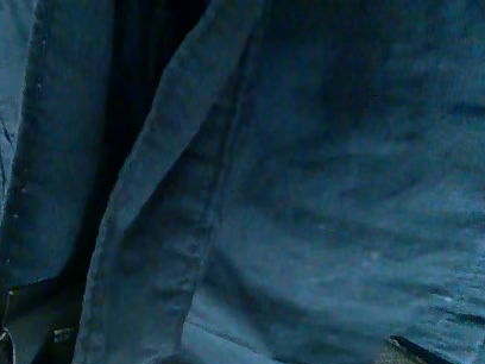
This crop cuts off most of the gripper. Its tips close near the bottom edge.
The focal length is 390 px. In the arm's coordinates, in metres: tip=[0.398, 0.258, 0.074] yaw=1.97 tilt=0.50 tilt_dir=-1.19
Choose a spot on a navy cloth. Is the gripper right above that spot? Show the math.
Navy cloth: at (277, 170)
Going straight down, the gripper lands at: (288, 230)
Gap right in the image ≈ -0.006 m
Gap up in the image ≈ 0.025 m
Image right, in the arm's axes = (cos(yaw), sin(yaw)) = (cos(1.97), sin(1.97)) = (-0.389, 0.921)
Image up, in the arm's axes = (-sin(yaw), cos(yaw)) = (-0.921, -0.389)
Move = gap right · image right + gap up · image up = -0.006 · (-0.389, 0.921) + 0.025 · (-0.921, -0.389) = (-0.021, -0.015) m
New position = tip + move = (0.398, 0.258) + (-0.021, -0.015) = (0.377, 0.243) m
Length of the move = √((-0.021)² + (-0.015)²) = 0.026 m
Lined up (within 0.02 m)? 0.026 ≥ 0.02, so no
